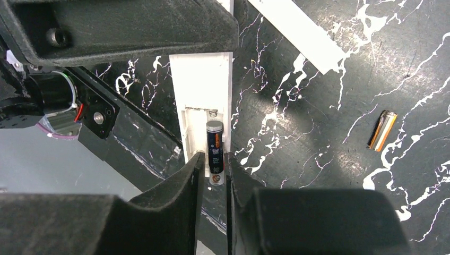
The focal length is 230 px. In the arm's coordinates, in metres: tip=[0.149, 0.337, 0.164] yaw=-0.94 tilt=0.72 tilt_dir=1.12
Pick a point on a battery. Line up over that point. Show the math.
Battery: at (215, 151)
Where the gripper would land: (213, 157)
Error right in the picture: about 0.005 m
Error up in the picture: about 0.007 m
Picture right, in the arm's axes = (cos(yaw), sin(yaw)) = (cos(-0.94), sin(-0.94)) = (0.590, -0.808)
Picture up, in the arm's axes = (-sin(yaw), cos(yaw)) = (0.808, 0.590)
Move = error right * picture right + error up * picture up = 0.005 * (0.590, -0.808) + 0.007 * (0.808, 0.590) = (0.009, 0.000) m
New position = tip + move = (0.149, 0.337) + (0.009, 0.000) = (0.158, 0.337) m
Distance to move = sqrt(0.009^2 + 0.000^2) = 0.009 m
Lined up already (within 0.02 m)? 0.009 < 0.02, so yes
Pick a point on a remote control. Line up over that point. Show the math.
Remote control: at (204, 85)
Where the gripper would land: (213, 157)
Error right in the picture: about 0.006 m (measured in the arm's xy plane; from this camera angle, the point appears left of the landing spot)
Error up in the picture: about 0.047 m
Picture right, in the arm's axes = (cos(yaw), sin(yaw)) = (cos(-0.94), sin(-0.94)) = (0.590, -0.808)
Picture up, in the arm's axes = (-sin(yaw), cos(yaw)) = (0.808, 0.590)
Move = error right * picture right + error up * picture up = 0.006 * (0.590, -0.808) + 0.047 * (0.808, 0.590) = (0.042, 0.023) m
New position = tip + move = (0.149, 0.337) + (0.042, 0.023) = (0.191, 0.360) m
Distance to move = sqrt(0.042^2 + 0.023^2) = 0.048 m
Lined up already (within 0.02 m)? 0.048 >= 0.02, so no
